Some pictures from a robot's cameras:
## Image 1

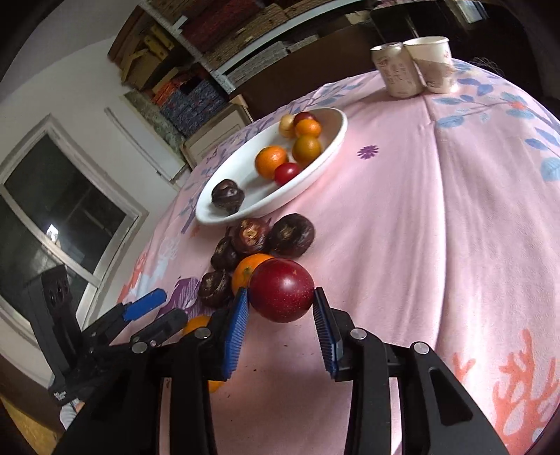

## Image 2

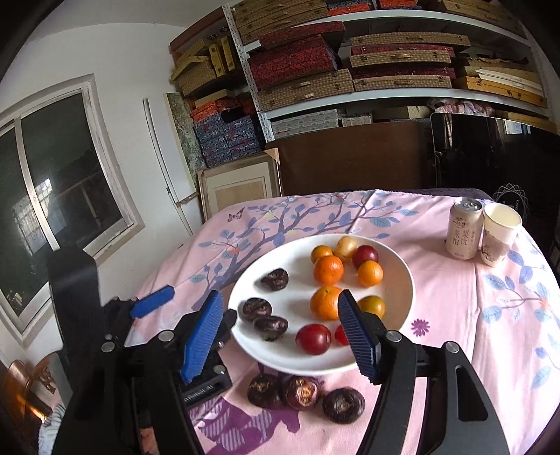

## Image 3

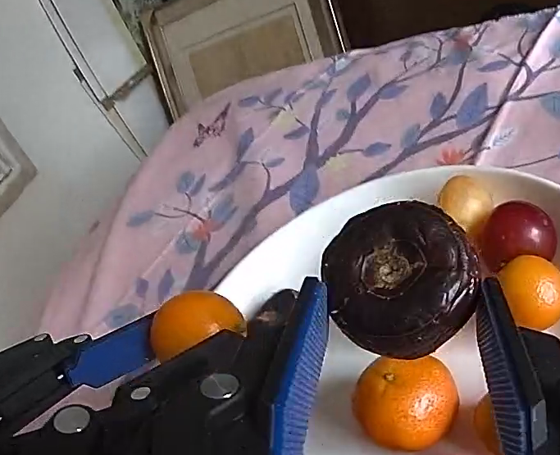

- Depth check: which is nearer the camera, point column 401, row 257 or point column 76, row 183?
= point column 401, row 257
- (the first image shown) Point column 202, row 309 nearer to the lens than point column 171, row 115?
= Yes
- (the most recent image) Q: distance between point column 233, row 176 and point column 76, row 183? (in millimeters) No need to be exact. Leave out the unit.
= 1035
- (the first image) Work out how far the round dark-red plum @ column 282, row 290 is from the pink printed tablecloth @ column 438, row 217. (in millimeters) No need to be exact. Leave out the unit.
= 120
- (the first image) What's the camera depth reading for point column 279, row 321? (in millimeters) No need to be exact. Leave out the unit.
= 120
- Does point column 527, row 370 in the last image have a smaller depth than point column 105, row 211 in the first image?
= Yes
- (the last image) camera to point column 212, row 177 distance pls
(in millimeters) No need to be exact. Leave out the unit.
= 524
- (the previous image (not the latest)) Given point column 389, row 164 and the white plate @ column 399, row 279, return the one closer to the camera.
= white plate @ column 399, row 279
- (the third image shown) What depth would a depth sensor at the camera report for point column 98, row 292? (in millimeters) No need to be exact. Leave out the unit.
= 466
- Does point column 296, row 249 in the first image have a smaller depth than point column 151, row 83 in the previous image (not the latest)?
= Yes
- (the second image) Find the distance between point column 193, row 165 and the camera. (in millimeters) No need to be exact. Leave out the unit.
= 1466
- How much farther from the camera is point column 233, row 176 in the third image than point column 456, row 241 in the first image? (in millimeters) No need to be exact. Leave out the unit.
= 394
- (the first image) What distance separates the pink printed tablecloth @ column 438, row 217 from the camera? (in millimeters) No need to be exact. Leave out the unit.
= 124
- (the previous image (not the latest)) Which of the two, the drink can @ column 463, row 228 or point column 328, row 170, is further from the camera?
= point column 328, row 170
